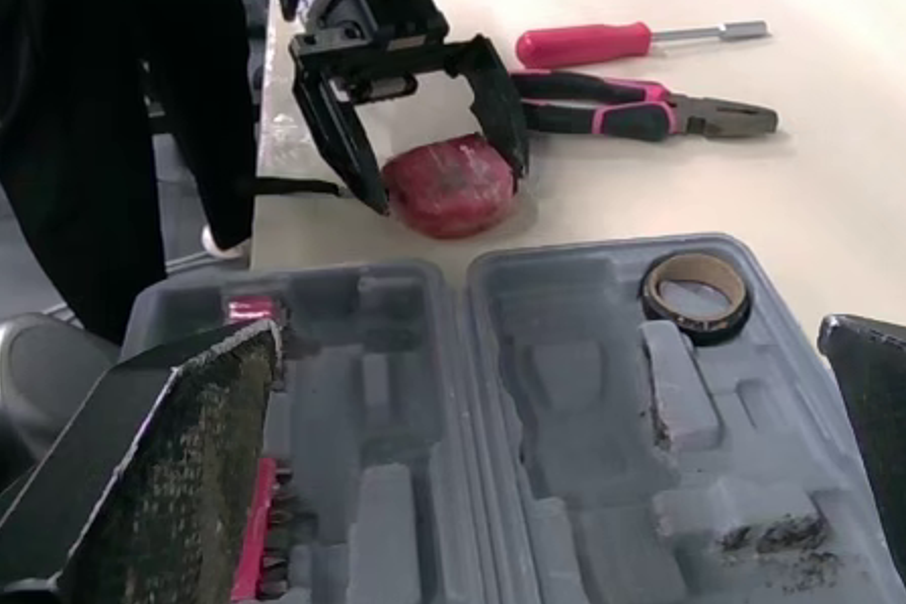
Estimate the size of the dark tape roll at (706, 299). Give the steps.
Actual span ~ 4.2 cm
Opposite edges: (653, 267), (743, 322)
Span in pixels = sqrt((743 - 653)**2 + (322 - 267)**2) = 105 px
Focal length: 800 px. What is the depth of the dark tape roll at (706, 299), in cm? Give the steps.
Depth = focal length * actual span / span in pixels = 800 * 4.2 / 105 = 32.0 cm
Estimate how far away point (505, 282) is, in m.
0.32
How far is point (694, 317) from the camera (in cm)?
30.5
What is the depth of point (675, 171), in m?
0.40
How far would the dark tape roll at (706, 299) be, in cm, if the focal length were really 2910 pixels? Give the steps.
Depth = focal length * actual span / span in pixels = 2910 * 4.2 / 105 = 116.4 cm
